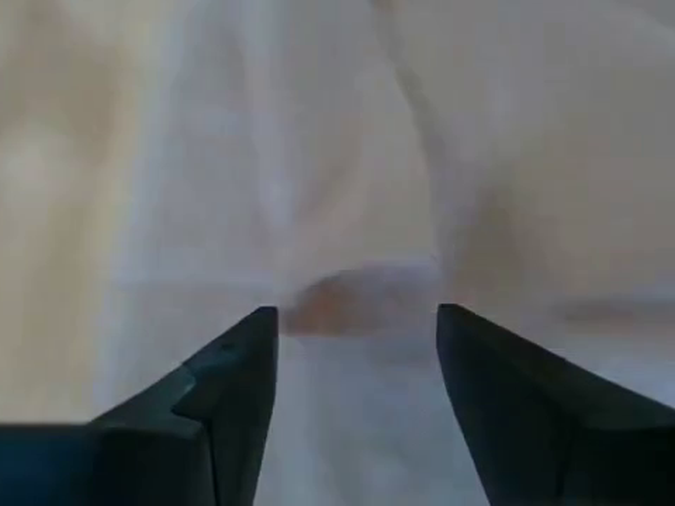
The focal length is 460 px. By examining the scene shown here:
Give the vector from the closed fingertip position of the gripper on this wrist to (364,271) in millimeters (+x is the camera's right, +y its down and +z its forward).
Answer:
(2, -13, 20)

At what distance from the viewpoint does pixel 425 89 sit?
14.2 centimetres

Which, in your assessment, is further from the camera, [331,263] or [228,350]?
[331,263]

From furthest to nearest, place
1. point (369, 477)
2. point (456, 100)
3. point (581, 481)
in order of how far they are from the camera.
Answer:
point (456, 100)
point (369, 477)
point (581, 481)

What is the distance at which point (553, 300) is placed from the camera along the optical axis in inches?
4.64

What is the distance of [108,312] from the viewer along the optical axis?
0.141 metres

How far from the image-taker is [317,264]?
13.2 centimetres

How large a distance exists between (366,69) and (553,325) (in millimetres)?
95

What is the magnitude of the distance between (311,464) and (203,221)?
7.9 centimetres

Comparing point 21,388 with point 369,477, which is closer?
point 369,477

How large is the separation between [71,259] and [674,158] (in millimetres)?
183

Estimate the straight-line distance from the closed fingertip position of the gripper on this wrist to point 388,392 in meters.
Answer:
0.022

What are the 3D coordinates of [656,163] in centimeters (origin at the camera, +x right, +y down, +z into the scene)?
(8.4, -2.3, 12.2)

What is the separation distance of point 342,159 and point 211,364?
86mm

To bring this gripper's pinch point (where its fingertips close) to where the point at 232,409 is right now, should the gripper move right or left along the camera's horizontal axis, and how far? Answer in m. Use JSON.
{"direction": "left", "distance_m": 0.021}

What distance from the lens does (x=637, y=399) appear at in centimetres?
6.5

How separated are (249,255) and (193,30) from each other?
95mm

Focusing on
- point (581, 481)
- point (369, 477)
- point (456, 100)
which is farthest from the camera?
point (456, 100)

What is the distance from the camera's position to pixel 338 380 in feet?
0.401

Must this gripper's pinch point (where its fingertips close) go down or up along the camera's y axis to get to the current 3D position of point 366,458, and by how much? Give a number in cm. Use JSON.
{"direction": "down", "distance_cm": 3.4}

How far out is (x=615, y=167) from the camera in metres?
0.124

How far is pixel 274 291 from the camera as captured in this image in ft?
0.434

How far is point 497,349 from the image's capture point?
0.080 m

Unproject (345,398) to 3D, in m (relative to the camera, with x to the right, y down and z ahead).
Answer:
(0.002, 0.038, 0.121)

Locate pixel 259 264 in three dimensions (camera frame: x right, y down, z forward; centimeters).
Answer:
(-2.4, 0.4, 13.6)
